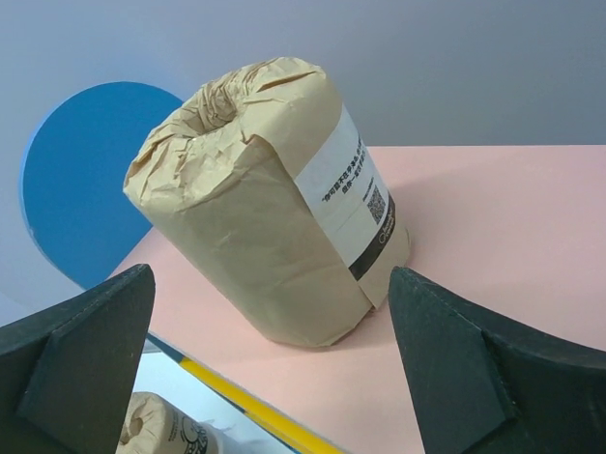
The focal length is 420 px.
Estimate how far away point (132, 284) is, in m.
0.126
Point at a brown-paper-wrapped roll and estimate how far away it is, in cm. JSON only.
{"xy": [255, 184], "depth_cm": 16.2}
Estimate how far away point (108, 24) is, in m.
0.403
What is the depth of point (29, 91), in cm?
47.2
